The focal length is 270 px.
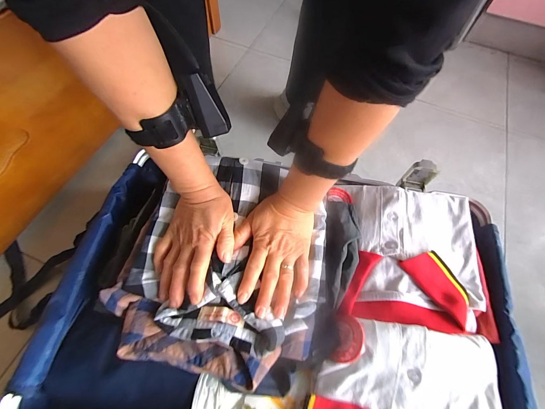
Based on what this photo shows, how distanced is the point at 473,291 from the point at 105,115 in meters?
0.77

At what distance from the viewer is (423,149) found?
0.69m

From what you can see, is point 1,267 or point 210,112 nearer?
point 210,112

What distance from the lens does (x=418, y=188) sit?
43.8cm

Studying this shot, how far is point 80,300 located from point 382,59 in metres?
0.46

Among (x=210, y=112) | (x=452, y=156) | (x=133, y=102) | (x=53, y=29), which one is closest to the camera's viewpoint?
(x=53, y=29)

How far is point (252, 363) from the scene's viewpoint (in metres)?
0.28

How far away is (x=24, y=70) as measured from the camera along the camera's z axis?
44.4cm

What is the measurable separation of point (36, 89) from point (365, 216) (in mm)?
605

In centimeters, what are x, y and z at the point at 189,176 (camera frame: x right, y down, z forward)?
(-10.1, -3.4, 32.2)

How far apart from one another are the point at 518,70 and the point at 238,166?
104.3cm

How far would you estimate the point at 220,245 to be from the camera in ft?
1.07

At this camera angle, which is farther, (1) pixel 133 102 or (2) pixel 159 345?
(2) pixel 159 345

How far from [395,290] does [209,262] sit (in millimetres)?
246

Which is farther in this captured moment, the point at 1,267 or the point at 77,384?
the point at 1,267

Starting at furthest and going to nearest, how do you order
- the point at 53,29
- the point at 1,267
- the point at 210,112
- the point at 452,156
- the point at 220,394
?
the point at 452,156 → the point at 1,267 → the point at 220,394 → the point at 210,112 → the point at 53,29

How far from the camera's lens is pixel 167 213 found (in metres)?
0.37

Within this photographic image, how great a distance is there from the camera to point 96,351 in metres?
0.35

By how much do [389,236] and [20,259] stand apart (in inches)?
27.31

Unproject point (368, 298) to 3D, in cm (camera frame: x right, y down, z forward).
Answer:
(13.0, 12.7, 35.7)

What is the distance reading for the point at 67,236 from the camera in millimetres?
577

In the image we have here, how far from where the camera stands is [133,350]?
0.30m

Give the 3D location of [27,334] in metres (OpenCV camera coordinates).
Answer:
(-0.443, 0.235, 0.479)
